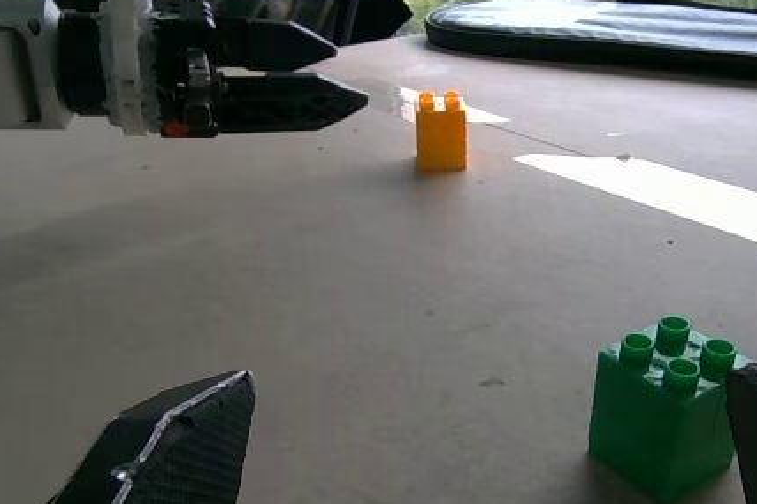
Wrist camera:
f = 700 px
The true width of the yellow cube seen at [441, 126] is 3 cm.
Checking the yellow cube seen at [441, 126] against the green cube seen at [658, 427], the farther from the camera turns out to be the yellow cube.
